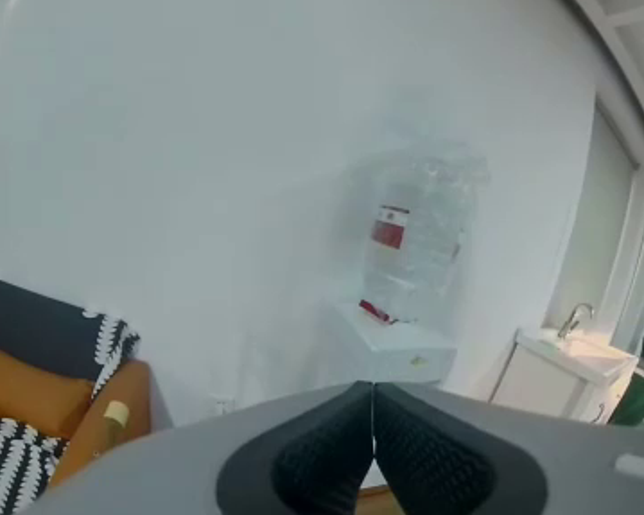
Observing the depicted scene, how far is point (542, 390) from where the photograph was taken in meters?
0.97

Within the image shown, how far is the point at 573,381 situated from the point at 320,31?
169.5 cm

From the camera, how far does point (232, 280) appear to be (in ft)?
2.58

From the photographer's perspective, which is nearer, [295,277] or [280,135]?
[280,135]

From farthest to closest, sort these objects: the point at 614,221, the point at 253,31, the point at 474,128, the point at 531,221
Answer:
the point at 614,221 > the point at 531,221 > the point at 474,128 > the point at 253,31

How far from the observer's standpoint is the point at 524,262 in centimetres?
108.3

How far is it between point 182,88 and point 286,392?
3.222 feet

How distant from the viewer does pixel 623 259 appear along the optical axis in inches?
69.51

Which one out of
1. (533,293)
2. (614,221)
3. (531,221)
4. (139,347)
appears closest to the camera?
(139,347)

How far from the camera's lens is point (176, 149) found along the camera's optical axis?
677mm

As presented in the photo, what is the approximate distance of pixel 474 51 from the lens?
31.25 inches

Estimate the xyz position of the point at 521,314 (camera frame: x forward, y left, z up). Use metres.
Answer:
(1.157, -1.018, -0.310)

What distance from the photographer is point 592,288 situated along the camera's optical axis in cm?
168.6

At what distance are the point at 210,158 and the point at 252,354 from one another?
591 mm

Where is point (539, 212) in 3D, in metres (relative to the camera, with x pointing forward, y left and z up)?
(1.045, -1.039, 0.219)

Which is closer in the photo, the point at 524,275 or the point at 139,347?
the point at 139,347

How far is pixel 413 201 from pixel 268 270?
0.45 meters

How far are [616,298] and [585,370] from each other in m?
2.12

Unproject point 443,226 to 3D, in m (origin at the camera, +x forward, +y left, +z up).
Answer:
(0.618, -0.298, 0.076)

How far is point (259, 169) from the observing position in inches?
29.00

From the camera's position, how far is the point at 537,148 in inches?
38.03

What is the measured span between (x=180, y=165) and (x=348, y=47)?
0.60m
